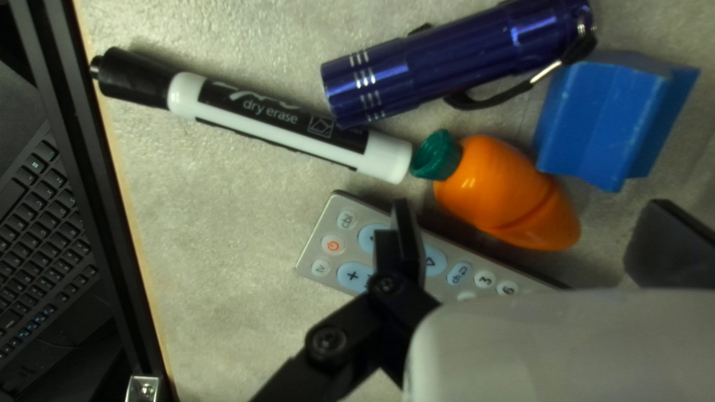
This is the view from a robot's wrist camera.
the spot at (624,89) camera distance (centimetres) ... 13
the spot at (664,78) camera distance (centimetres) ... 12
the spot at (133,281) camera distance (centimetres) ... 21
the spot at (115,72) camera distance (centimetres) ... 14
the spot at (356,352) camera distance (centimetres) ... 10
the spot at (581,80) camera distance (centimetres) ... 13
